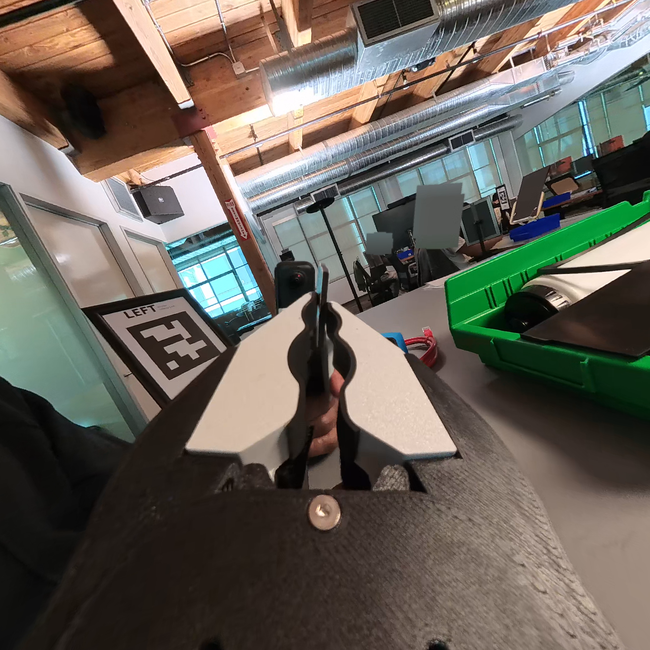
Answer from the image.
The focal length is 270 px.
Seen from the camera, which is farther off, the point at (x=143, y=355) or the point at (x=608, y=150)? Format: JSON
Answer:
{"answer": "point at (x=608, y=150)"}
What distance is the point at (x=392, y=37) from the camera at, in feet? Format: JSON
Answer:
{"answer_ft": 7.2}
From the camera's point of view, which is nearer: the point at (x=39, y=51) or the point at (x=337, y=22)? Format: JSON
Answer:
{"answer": "point at (x=39, y=51)"}
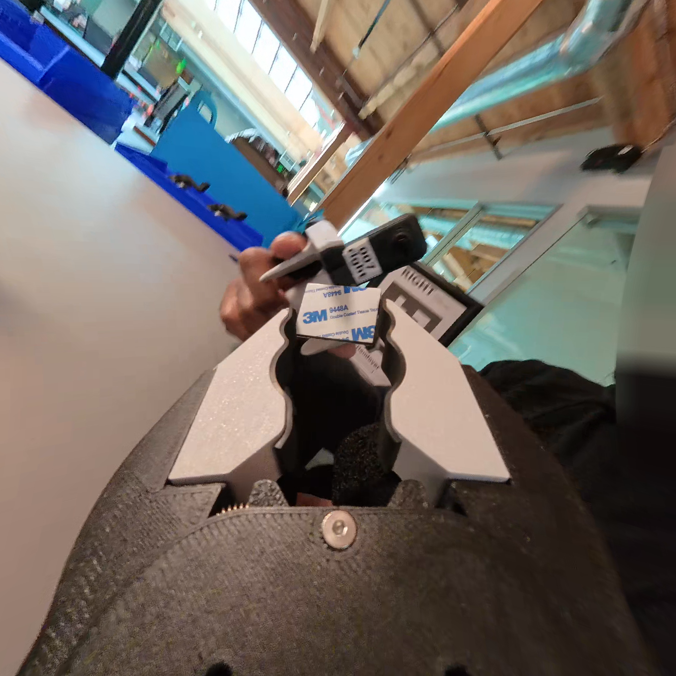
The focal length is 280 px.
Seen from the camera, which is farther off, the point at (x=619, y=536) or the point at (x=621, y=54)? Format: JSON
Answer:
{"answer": "point at (x=621, y=54)"}
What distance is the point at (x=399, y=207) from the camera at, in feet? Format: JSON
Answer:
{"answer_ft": 16.2}
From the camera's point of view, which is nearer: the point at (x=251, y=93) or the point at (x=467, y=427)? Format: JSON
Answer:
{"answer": "point at (x=467, y=427)"}
